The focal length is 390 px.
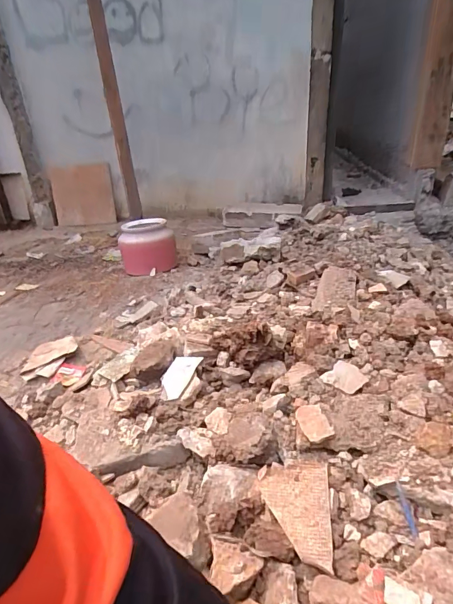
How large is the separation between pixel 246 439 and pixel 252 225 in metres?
2.011

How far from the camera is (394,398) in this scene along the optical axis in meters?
0.853

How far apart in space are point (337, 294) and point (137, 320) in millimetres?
749

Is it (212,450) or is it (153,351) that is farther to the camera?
(153,351)

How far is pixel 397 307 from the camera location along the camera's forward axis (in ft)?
4.042

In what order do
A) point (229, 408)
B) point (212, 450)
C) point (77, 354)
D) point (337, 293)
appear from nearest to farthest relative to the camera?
point (212, 450)
point (229, 408)
point (337, 293)
point (77, 354)

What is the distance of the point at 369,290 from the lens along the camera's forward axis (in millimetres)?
1322

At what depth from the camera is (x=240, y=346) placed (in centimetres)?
106.5

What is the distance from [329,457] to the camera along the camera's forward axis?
784mm

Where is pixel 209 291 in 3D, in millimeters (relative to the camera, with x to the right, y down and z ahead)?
(-68, -44, 1585)

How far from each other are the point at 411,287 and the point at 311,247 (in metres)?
0.461

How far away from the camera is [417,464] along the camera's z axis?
72.9 cm

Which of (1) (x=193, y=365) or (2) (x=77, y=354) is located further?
(2) (x=77, y=354)

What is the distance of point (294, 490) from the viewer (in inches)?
28.75

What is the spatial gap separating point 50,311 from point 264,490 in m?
1.412

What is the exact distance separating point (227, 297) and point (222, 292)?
48mm

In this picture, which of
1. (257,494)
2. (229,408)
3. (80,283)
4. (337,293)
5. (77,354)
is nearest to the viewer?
(257,494)

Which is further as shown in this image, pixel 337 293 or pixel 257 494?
pixel 337 293

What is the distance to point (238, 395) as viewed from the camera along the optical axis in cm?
102.2

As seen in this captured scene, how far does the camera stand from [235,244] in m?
1.722

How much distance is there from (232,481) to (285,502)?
0.389 ft

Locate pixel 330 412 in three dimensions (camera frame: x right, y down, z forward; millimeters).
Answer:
(223, 235, 839)

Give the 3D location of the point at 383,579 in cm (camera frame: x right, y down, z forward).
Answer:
(23.3, 41.4, 58.3)
